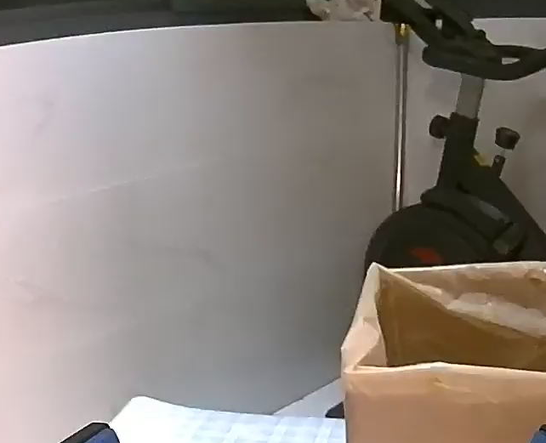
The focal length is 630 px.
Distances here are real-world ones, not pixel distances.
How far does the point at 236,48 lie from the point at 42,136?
0.482 m

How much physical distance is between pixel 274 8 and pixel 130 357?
0.903m

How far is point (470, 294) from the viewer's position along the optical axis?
21.00 inches

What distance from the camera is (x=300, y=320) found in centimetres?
159.0

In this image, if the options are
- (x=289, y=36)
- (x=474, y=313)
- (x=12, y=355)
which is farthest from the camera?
(x=289, y=36)

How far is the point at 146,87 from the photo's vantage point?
1257 mm

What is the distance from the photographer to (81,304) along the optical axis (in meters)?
1.216

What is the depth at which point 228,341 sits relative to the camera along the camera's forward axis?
1.460 meters

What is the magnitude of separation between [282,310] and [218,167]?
1.333ft

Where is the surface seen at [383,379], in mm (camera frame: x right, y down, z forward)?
(62, 88, 340)

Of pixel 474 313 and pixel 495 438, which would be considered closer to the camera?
pixel 495 438

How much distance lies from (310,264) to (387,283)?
1.051 m

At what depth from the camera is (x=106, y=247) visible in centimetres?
123.8

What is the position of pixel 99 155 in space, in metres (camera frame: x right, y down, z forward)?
(-0.344, -0.133, 1.208)

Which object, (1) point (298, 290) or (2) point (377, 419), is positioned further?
(1) point (298, 290)

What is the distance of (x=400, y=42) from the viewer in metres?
1.676

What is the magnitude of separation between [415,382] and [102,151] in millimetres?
996

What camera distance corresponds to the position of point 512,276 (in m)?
0.525

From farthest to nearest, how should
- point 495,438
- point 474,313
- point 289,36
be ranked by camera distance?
point 289,36 → point 474,313 → point 495,438

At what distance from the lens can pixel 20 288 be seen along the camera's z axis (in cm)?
113.3

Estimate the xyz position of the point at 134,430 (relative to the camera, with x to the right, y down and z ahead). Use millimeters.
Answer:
(-173, 252, 728)

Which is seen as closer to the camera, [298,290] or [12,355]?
[12,355]

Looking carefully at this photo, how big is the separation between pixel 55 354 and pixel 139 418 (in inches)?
20.18
